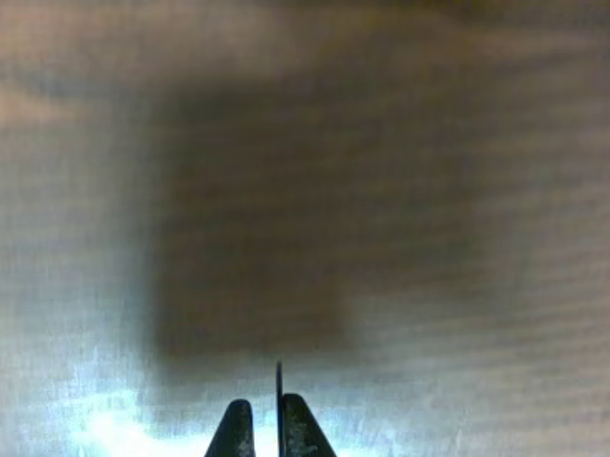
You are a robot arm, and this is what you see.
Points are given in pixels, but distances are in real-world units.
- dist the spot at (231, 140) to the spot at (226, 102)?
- 0.8 cm
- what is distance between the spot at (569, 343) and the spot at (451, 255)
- 3.2 cm
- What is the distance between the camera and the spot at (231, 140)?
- 11.0 cm
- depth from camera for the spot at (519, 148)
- 11.4 cm
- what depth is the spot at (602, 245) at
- 11.6 cm
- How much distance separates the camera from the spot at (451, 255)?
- 11.5 cm
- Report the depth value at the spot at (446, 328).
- 11.6 cm
